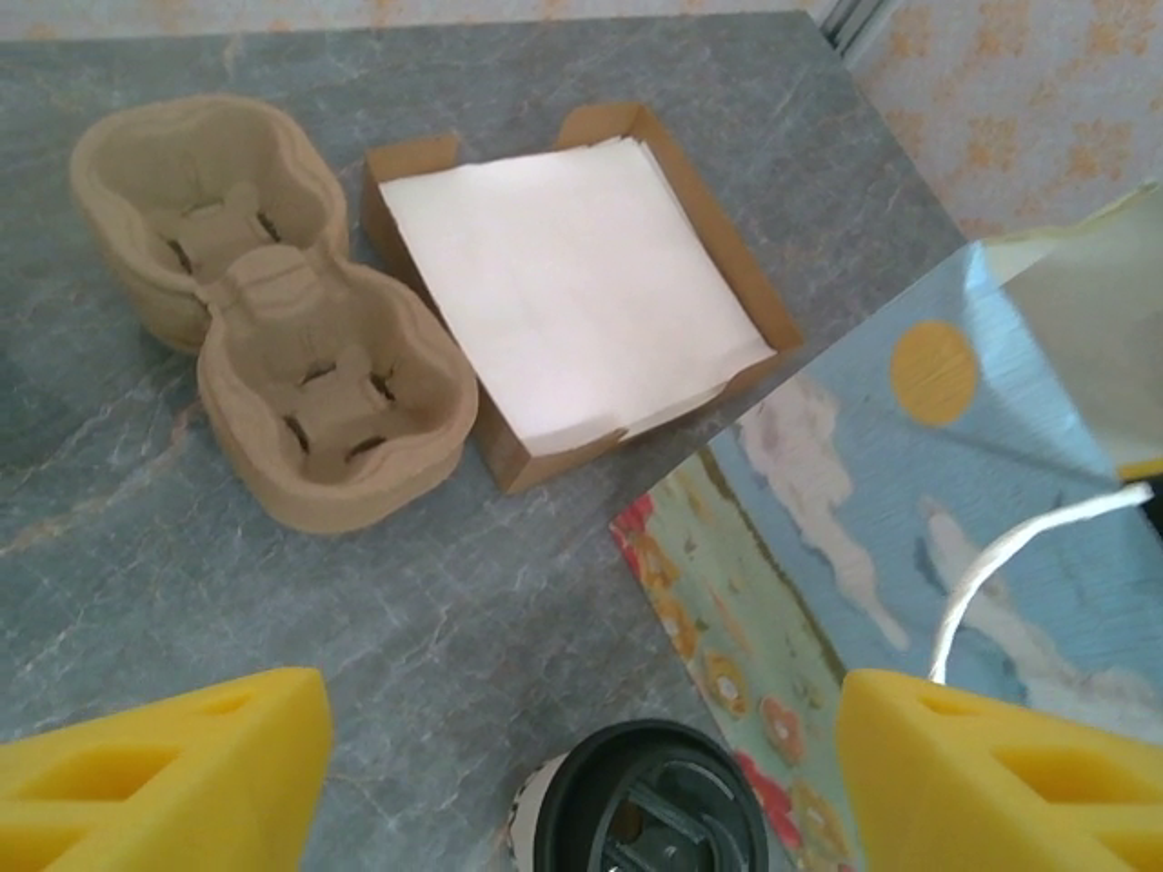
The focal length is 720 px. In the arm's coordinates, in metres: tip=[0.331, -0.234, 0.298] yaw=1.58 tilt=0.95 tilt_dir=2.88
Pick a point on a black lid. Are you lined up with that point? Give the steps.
Black lid: pixel (647, 798)
Where the gripper would land if lowered straight down: (378, 761)
Gap right in the image: about 0.083 m
Gap up in the image: about -0.015 m
Image right, in the arm's axes = (cos(yaw), sin(yaw)) = (cos(1.58), sin(1.58)) = (-0.009, 1.000)
Image up, in the arm's axes = (-sin(yaw), cos(yaw)) = (-1.000, -0.009)
Move = gap right * image right + gap up * image up = 0.083 * (-0.009, 1.000) + (-0.015) * (-1.000, -0.009) = (0.014, 0.083) m
Target = tip + move = (0.331, -0.234) + (0.014, 0.083) = (0.345, -0.151) m
Length of the move = sqrt(0.014^2 + 0.083^2) = 0.084 m
Lined up (within 0.02 m)? 0.084 >= 0.02, so no
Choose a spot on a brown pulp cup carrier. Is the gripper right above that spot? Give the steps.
Brown pulp cup carrier: pixel (337, 389)
Where the gripper would land if lowered straight down: (378, 761)
Gap right in the image: about -0.042 m
Gap up in the image: about 0.164 m
Image right, in the arm's axes = (cos(yaw), sin(yaw)) = (cos(1.58), sin(1.58)) = (-0.009, 1.000)
Image up, in the arm's axes = (-sin(yaw), cos(yaw)) = (-1.000, -0.009)
Move = gap right * image right + gap up * image up = -0.042 * (-0.009, 1.000) + 0.164 * (-1.000, -0.009) = (-0.164, -0.043) m
Target = tip + move = (0.331, -0.234) + (-0.164, -0.043) = (0.167, -0.277) m
Length of the move = sqrt((-0.164)^2 + (-0.043)^2) = 0.170 m
Lined up (within 0.02 m)? 0.170 >= 0.02, so no
